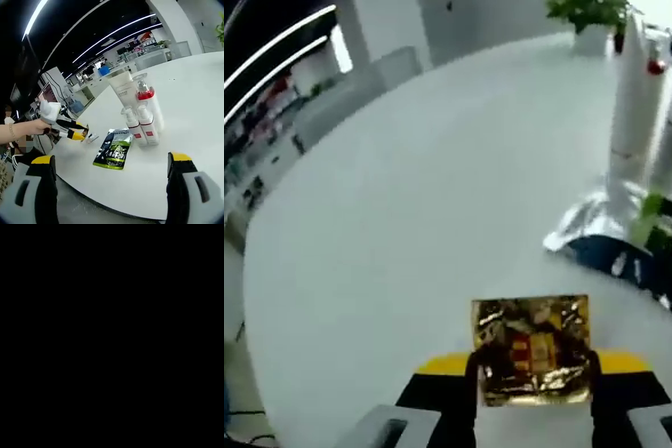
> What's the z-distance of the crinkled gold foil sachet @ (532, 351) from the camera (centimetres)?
10.8
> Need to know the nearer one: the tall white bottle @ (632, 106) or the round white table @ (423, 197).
tall white bottle
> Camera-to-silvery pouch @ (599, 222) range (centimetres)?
18.6
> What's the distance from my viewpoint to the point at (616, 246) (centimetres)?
16.4
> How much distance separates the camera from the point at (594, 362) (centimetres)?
7.2
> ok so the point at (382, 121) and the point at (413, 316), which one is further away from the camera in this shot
point at (382, 121)
